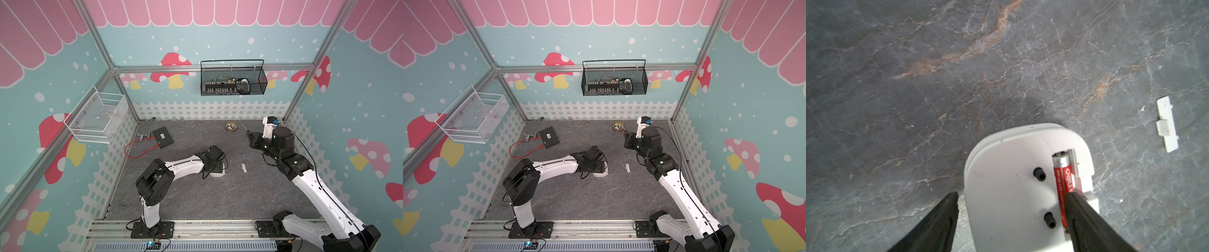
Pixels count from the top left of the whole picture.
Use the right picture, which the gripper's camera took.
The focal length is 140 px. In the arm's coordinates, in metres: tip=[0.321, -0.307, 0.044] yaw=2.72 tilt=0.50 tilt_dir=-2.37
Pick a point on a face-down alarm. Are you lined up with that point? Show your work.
Face-down alarm: pixel (1006, 174)
Going straight down, the gripper lands at: (1009, 202)
Offset right in the picture: about -0.002 m
Offset up in the picture: about 0.020 m
Picture right, in the arm's axes = (cos(yaw), sin(yaw)) = (cos(2.72), sin(2.72)) = (-0.912, 0.409)
Picture up, in the arm's axes = (-sin(yaw), cos(yaw)) = (-0.409, -0.912)
Move = offset right * picture right + offset up * picture up = -0.002 * (-0.912, 0.409) + 0.020 * (-0.409, -0.912) = (-0.006, -0.019) m
Goal = tip + move = (0.321, -0.307) + (-0.006, -0.019) = (0.315, -0.326) m
Length of the move = sqrt((-0.006)^2 + (-0.019)^2) = 0.01992 m
Lined up (within 0.02 m)? 0.01992 < 0.02, so yes
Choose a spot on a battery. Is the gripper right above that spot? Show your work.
Battery: pixel (1062, 181)
Going straight down, the gripper lands at: (1009, 202)
Offset right in the picture: about 0.034 m
Offset up in the picture: about 0.014 m
Picture right, in the arm's axes = (cos(yaw), sin(yaw)) = (cos(2.72), sin(2.72)) = (-0.912, 0.409)
Picture up, in the arm's axes = (-sin(yaw), cos(yaw)) = (-0.409, -0.912)
Move = offset right * picture right + offset up * picture up = 0.034 * (-0.912, 0.409) + 0.014 * (-0.409, -0.912) = (-0.037, 0.001) m
Goal = tip + move = (0.321, -0.307) + (-0.037, 0.001) = (0.284, -0.306) m
Length of the move = sqrt((-0.037)^2 + 0.001^2) = 0.037 m
Lined up (within 0.02 m)? 0.037 >= 0.02, so no
